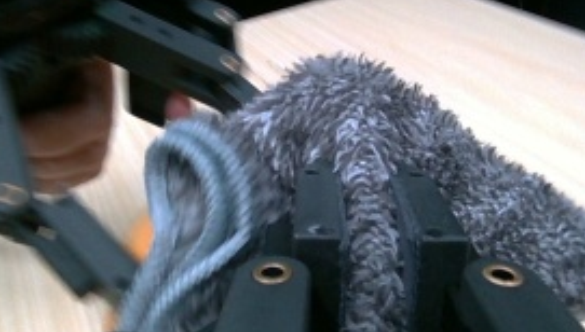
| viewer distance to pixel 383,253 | 3.2 in |
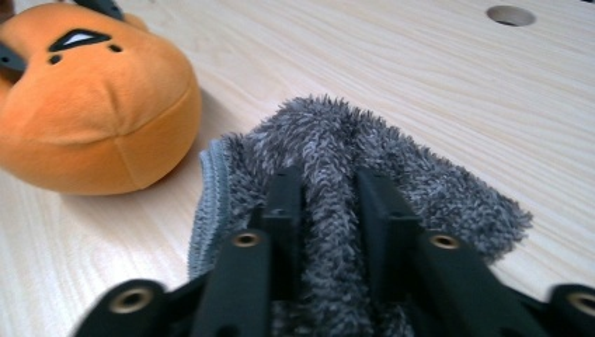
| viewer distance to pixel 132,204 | 7.9 in |
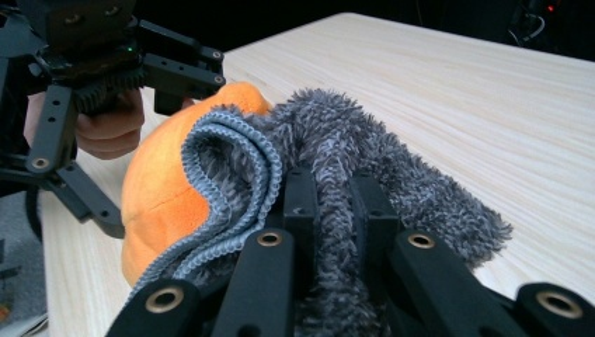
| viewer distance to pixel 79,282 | 8.7 in |
